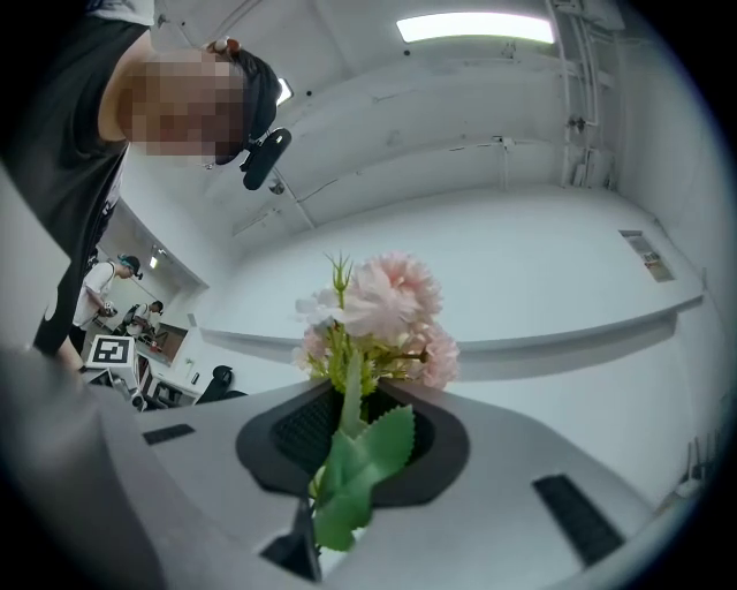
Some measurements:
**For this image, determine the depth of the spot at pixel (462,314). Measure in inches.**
31.5 inches

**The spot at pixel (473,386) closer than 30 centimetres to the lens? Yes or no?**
No

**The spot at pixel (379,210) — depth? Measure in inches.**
70.0 inches

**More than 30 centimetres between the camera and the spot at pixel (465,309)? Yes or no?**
Yes

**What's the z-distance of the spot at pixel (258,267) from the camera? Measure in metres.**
2.111 metres

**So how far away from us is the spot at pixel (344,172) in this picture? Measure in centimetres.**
164.3 centimetres

